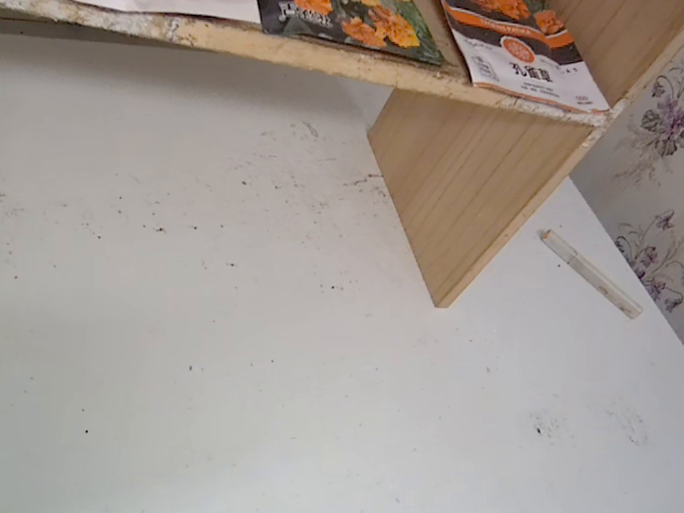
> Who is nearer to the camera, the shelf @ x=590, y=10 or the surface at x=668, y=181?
the shelf @ x=590, y=10
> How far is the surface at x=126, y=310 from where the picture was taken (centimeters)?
~44.8 centimeters
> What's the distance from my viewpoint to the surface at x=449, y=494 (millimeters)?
~473 millimeters
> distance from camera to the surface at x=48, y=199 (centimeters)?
~47.6 centimeters
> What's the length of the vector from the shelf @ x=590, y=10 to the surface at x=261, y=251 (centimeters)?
~28.5 centimeters
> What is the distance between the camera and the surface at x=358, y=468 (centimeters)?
~45.2 centimeters
